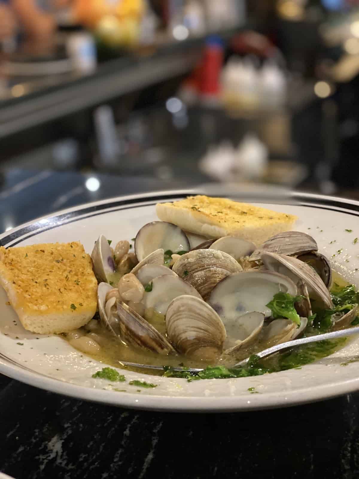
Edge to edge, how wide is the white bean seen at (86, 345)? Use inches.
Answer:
about 0.4in
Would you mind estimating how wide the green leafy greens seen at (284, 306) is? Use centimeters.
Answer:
about 2.1cm
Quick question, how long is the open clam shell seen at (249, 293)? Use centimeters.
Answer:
about 5.5cm
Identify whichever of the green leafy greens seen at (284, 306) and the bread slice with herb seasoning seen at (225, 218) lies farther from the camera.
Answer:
the bread slice with herb seasoning
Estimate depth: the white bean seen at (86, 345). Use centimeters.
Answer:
about 52.6cm
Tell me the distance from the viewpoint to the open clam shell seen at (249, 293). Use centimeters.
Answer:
about 53.9cm
